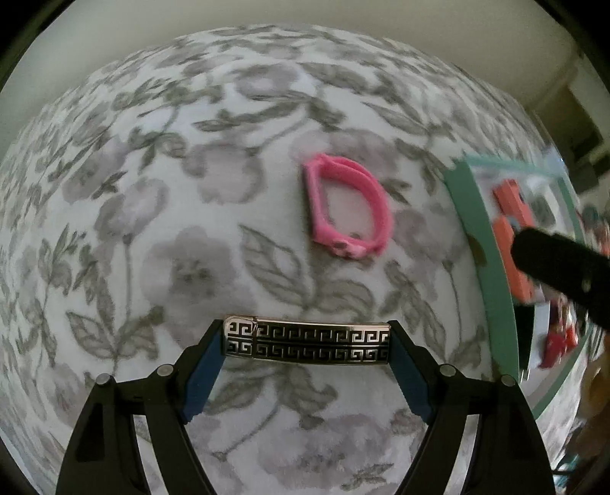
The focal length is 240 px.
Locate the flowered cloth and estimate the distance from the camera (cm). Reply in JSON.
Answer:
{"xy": [191, 229], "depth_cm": 12.8}

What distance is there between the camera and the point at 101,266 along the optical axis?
116mm

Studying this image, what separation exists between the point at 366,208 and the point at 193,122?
5.84 inches

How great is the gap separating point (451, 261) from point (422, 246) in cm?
2.6

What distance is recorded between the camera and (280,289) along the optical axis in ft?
0.41

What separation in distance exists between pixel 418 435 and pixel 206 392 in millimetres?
136

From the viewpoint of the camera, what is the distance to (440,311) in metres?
0.13

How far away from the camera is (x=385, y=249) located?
137 mm

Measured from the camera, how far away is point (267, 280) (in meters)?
0.13

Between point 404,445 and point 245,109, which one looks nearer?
point 404,445

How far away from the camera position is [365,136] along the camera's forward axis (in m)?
0.15

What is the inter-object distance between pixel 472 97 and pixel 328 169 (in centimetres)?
29.9

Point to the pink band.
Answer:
[349,208]

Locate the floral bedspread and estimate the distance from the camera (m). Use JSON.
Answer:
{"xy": [160, 229], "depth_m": 0.126}

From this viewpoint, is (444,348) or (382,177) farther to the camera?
(382,177)

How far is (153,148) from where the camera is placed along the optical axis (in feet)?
0.46

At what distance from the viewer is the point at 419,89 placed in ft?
0.55

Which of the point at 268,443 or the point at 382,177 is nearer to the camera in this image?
the point at 268,443

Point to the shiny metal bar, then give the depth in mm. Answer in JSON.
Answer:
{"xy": [307, 342], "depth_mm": 104}

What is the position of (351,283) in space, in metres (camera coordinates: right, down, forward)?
(0.027, 0.012, 0.130)

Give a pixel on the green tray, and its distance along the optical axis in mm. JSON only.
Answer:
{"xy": [484, 244], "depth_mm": 125}

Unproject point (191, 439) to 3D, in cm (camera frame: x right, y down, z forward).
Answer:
(-6.7, 10.7, 9.8)
